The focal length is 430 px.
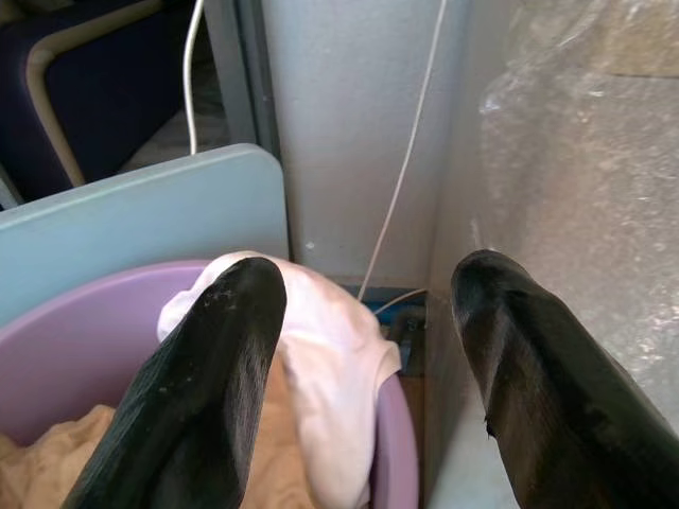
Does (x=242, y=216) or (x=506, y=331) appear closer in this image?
(x=506, y=331)

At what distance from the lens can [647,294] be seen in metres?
0.26

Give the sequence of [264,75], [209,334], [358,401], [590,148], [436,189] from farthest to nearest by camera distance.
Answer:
[436,189] > [264,75] > [358,401] > [590,148] > [209,334]

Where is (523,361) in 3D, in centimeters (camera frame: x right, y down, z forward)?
(2.9, 1.8, 6.9)

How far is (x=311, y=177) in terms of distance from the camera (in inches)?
36.71

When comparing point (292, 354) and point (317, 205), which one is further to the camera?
point (317, 205)

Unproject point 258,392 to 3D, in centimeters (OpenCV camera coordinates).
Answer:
(-1.6, 2.7, 8.2)

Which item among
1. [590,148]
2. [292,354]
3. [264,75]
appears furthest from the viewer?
[264,75]

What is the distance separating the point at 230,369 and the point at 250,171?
16.24 inches

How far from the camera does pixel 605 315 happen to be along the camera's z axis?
0.28 meters

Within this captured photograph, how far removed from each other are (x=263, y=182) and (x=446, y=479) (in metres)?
0.50

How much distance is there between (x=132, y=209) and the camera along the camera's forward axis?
40.6 centimetres

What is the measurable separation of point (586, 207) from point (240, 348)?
23.8 centimetres

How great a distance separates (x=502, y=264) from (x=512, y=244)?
0.702 ft

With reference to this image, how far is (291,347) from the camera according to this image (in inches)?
14.07

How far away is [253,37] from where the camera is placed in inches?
28.54

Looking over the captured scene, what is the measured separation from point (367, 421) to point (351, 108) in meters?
0.67

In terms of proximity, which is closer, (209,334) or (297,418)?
(209,334)

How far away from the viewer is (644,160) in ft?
0.72

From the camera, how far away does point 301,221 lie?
39.65 inches

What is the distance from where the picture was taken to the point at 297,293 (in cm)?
35.9

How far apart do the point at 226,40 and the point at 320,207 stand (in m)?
0.39

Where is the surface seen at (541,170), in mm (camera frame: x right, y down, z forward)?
(115, -47, 247)
